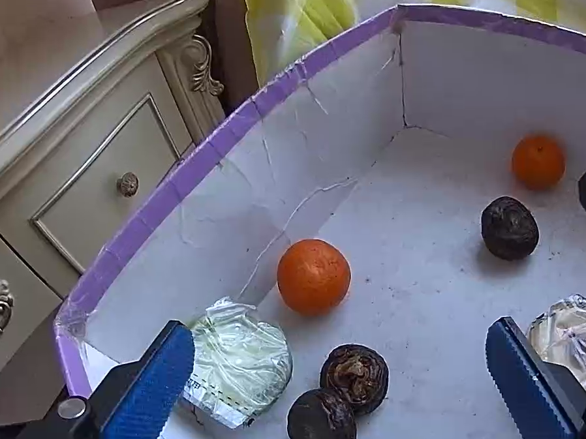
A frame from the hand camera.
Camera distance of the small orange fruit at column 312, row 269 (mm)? Somewhere near 227 mm.
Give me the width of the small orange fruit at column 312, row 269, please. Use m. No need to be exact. I'd say 0.04 m.
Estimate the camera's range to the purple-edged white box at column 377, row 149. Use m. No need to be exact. Estimated at 0.33 m.
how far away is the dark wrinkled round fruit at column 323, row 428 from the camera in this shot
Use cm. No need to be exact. Looks like 18 cm.
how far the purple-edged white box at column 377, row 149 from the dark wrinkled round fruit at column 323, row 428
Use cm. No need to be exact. Roughly 22 cm in a straight line.
